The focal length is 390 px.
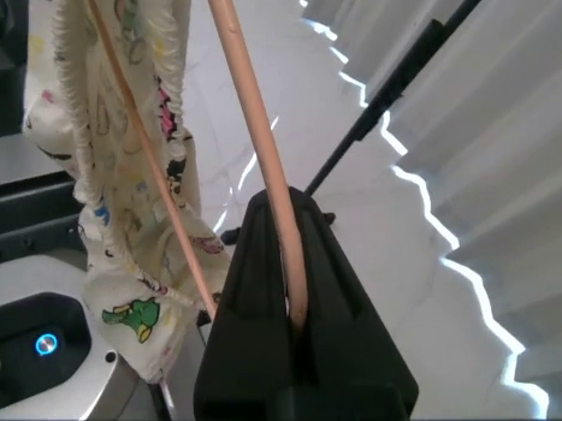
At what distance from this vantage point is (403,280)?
133.9 cm

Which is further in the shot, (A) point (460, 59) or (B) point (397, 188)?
(B) point (397, 188)

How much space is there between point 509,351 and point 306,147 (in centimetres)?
93.6

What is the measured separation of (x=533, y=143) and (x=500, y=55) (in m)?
0.27

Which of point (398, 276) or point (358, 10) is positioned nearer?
point (398, 276)

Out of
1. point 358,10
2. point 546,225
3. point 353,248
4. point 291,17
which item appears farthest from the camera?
point 291,17

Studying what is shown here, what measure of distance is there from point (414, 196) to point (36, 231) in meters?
1.39

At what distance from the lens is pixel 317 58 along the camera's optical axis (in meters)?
1.77

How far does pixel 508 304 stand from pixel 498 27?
31.92 inches

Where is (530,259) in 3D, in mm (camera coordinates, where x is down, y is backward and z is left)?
(140, -1176, -713)

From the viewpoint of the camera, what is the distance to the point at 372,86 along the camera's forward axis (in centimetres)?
159.9

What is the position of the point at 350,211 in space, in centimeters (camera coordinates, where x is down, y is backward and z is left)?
(0.1, -141.6, -24.5)

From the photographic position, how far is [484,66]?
1.20m

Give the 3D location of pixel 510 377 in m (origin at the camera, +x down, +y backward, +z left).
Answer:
(0.502, -1.226, -0.689)

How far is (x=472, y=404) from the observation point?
1.19 m

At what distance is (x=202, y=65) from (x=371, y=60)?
0.66 meters

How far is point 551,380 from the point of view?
3.667 feet

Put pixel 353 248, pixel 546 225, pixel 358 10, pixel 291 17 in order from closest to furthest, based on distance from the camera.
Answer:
pixel 546 225 → pixel 353 248 → pixel 358 10 → pixel 291 17

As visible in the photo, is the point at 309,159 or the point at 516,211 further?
the point at 309,159

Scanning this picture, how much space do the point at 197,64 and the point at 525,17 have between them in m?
1.06

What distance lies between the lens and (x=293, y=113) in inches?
61.01

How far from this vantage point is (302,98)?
5.299ft

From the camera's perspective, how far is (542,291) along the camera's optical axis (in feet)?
3.72
